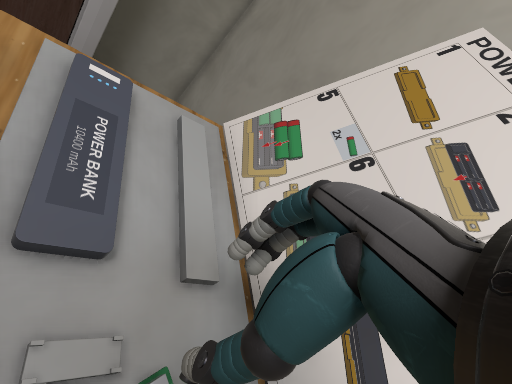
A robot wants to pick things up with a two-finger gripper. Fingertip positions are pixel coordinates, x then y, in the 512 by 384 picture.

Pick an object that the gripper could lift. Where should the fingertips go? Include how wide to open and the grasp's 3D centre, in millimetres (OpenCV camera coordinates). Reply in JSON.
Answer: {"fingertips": [[27, 121], [135, 159]], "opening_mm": 69, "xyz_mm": [-120, -35, 200]}

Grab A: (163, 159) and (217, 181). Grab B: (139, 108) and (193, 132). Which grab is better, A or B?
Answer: A

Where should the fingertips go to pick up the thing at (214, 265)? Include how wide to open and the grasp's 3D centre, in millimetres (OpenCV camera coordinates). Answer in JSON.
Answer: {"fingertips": [[166, 180], [216, 197]], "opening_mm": 51, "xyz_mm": [-56, -2, 250]}

